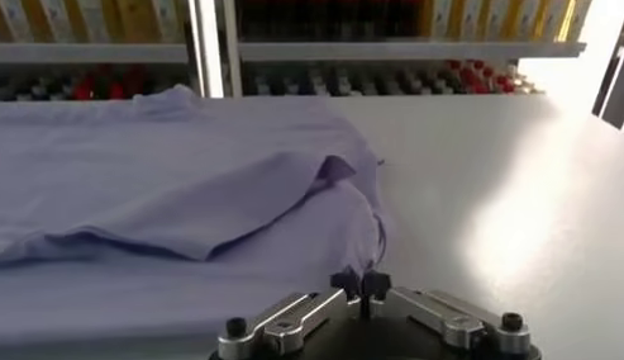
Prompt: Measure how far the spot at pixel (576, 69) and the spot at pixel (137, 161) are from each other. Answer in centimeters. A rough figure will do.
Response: ~175 centimetres

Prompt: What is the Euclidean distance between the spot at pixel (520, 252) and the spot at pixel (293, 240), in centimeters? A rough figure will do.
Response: ~15 centimetres

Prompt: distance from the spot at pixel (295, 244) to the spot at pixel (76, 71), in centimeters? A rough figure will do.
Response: ~113 centimetres

